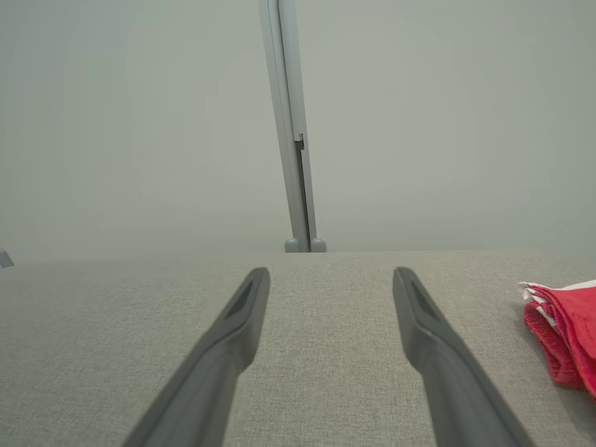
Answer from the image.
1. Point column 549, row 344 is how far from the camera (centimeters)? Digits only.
23.0
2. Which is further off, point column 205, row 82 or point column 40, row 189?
point column 40, row 189
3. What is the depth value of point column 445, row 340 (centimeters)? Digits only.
7.0
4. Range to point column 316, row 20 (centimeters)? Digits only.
62.0
